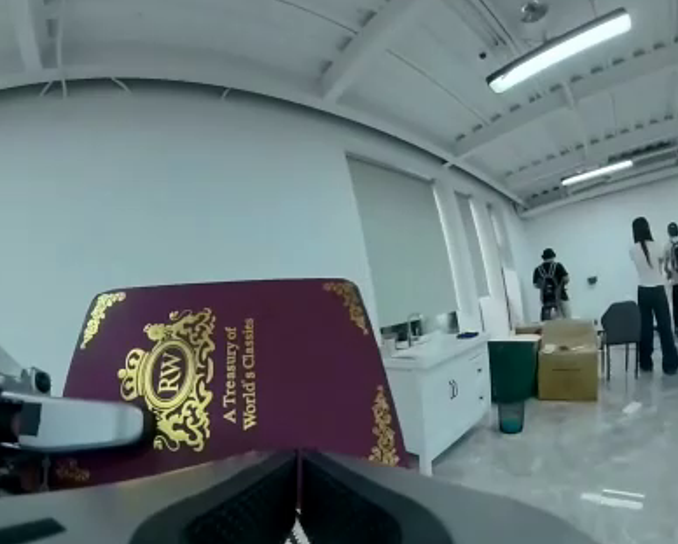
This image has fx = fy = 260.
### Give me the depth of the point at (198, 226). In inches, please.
The camera is 52.4 in from the point at (198, 226).

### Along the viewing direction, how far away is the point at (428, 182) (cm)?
It's roughly 327.3 cm from the lens.

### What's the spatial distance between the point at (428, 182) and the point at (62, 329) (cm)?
It's about 368.3 cm.

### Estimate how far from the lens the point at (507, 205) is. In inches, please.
Looks like 186.6 in.

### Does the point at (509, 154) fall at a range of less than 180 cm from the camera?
no

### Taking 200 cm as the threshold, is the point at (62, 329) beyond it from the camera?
no

